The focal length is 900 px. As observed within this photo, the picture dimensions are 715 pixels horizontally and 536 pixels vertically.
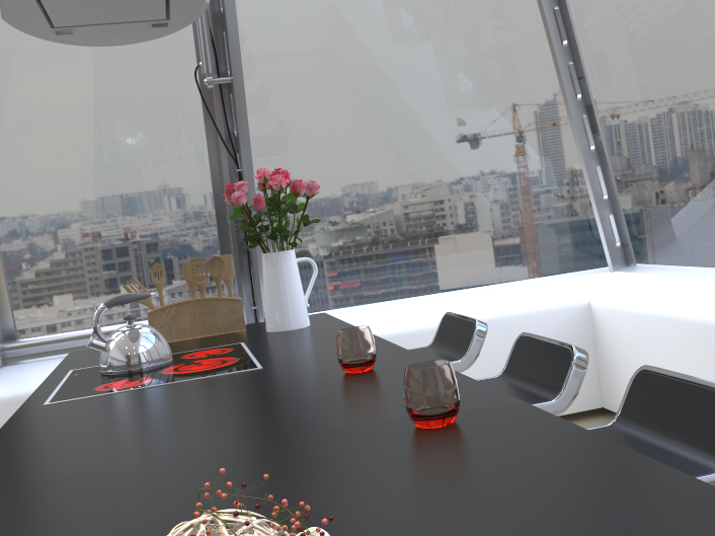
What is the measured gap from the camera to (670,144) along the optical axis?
4333 millimetres

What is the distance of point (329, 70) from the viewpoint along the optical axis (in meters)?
4.58

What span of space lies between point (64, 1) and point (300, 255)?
2.45m

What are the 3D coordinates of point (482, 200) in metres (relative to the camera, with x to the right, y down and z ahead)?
(0.70, -0.38, 4.99)

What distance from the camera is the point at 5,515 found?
1.36 m

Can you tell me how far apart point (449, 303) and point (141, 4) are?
8.55 ft

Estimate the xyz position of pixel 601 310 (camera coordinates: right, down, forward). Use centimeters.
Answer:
(126, 22, 461)

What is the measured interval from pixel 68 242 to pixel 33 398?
86.8 inches

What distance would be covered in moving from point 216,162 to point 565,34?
1.97m

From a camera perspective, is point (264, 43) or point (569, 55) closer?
point (264, 43)

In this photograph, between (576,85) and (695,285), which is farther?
(576,85)

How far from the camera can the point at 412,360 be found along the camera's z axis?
2.24 m

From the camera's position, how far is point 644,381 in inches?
69.7

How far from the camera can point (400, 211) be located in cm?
490

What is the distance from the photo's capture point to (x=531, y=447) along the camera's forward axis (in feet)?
4.34

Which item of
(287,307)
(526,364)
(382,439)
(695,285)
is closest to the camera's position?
(382,439)

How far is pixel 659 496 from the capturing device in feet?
3.42

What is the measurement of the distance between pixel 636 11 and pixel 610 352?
1.69 meters

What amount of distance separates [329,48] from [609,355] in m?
2.12

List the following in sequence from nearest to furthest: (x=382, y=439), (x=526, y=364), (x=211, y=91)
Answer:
(x=382, y=439), (x=526, y=364), (x=211, y=91)

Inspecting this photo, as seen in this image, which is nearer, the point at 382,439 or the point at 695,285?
the point at 382,439

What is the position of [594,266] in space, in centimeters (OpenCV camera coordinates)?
(141, -1, 529)

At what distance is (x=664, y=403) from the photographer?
1674 mm
